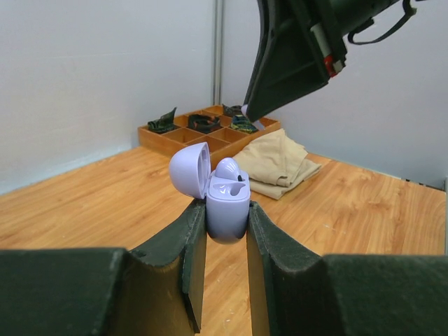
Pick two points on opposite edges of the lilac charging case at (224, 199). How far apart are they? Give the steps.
Actual size ≈ 4.7 cm
Opposite edges: (187, 147), (245, 229)
Size in the image = √((245 - 187)² + (229 - 147)²) = 100 px
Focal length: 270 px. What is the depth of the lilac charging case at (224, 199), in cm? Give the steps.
Depth = focal length · actual size / size in the image = 270 · 4.7 / 100 = 12.7 cm
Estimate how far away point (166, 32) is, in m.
0.75
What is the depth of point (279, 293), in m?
0.05
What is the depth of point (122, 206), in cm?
50.8
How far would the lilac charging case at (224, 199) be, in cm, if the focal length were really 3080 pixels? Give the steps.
Depth = focal length · actual size / size in the image = 3080 · 4.7 / 100 = 144.8 cm
